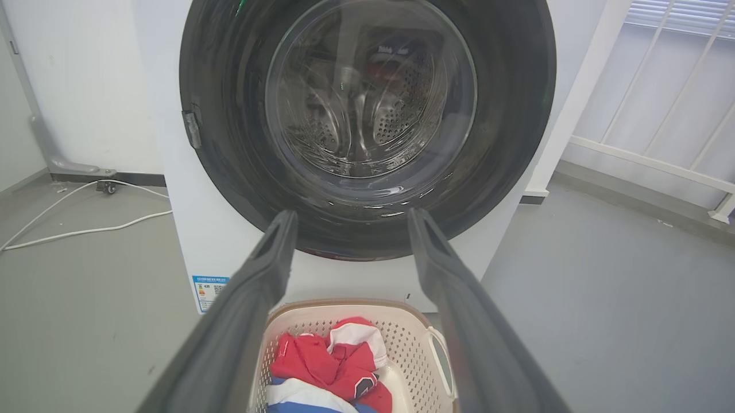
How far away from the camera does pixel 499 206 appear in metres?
0.523

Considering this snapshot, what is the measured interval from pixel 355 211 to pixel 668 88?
71.89 inches

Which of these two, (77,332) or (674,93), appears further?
(674,93)

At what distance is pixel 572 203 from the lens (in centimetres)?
136.1

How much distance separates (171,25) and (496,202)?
0.515 metres

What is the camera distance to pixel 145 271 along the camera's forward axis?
2.337ft

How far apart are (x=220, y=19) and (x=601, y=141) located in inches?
78.51

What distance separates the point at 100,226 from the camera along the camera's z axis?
0.833 metres

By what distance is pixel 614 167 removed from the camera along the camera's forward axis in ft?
5.159

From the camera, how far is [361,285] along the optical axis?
1.942 ft

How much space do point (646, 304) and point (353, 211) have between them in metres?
1.010

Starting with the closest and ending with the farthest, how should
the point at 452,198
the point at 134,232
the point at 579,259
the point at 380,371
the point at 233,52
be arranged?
1. the point at 233,52
2. the point at 452,198
3. the point at 380,371
4. the point at 134,232
5. the point at 579,259

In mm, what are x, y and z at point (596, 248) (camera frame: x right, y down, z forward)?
(900, 205, 1055)

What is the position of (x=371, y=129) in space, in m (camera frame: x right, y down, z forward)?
(0.012, -0.112, 0.471)

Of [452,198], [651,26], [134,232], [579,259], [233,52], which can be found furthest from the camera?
[651,26]

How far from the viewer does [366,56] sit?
1.321 feet

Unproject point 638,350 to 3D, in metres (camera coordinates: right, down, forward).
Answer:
(0.713, 0.402, 0.682)

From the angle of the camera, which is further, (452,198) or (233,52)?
(452,198)

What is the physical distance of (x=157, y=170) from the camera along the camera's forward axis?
103.2 cm

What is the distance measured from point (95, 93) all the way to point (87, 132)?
0.504 ft

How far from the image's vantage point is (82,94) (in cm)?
85.9

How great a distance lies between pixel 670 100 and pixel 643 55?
0.857 feet

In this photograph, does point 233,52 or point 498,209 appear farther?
point 498,209
